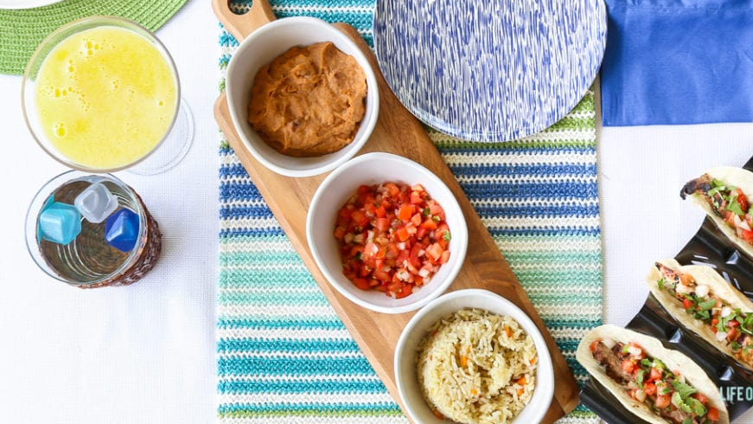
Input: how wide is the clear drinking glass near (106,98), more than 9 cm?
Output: yes
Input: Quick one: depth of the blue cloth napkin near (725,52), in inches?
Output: 40.1
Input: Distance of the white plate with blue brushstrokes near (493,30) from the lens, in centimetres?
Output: 101.1
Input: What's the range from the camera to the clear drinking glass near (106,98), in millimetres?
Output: 930
